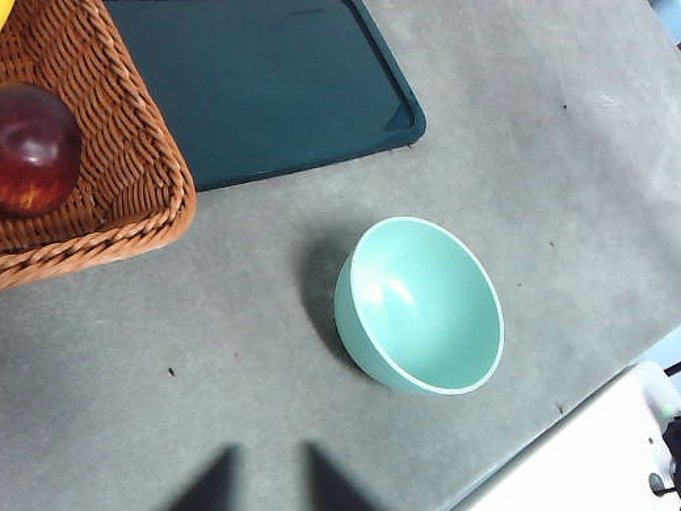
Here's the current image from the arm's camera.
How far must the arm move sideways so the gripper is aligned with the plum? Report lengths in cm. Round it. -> 12 centimetres left to line up with the plum.
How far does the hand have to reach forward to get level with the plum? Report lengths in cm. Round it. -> Estimated 18 centimetres.
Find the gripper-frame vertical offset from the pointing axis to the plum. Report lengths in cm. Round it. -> Estimate: 5 centimetres up.
